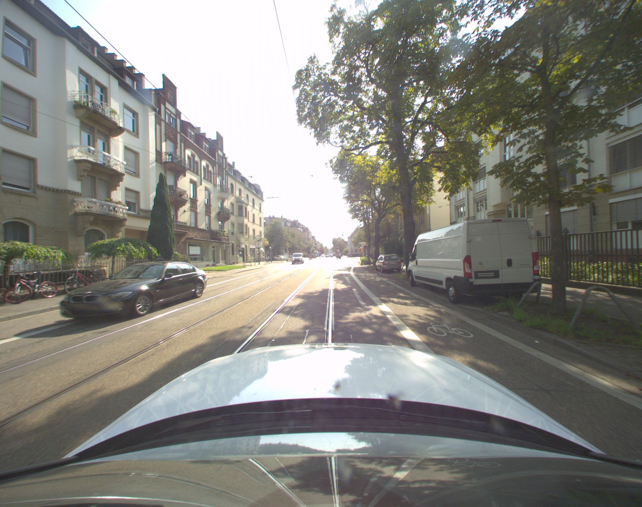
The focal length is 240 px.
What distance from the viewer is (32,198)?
13.9 m

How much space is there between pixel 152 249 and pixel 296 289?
11148mm

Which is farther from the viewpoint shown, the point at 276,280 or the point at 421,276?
the point at 276,280

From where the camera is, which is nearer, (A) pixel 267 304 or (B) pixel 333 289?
(A) pixel 267 304

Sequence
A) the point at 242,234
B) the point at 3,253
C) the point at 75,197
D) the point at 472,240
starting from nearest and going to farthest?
the point at 472,240 → the point at 3,253 → the point at 75,197 → the point at 242,234

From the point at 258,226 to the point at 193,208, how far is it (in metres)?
26.4

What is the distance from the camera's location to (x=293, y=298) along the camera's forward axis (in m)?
8.36

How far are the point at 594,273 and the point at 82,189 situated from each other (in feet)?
91.4

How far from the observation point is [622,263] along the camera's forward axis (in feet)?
25.0

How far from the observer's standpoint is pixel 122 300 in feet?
20.5

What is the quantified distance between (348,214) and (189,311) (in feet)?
94.2

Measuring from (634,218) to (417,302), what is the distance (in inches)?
521

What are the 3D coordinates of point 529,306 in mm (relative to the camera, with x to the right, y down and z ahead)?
(4937, 1296, 5802)

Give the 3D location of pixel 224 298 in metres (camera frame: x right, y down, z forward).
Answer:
(-3.67, 1.67, 8.68)

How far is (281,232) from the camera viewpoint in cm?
7786

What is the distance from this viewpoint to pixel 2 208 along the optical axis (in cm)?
1259

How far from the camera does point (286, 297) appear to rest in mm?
8739

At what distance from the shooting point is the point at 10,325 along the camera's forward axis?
5.88 meters

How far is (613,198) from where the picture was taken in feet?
41.2

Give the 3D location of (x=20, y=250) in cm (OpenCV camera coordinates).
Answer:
(-1227, -7, 967)

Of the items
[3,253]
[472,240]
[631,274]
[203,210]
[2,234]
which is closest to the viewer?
[472,240]

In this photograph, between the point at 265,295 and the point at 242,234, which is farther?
the point at 242,234

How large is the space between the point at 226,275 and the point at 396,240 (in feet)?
93.7
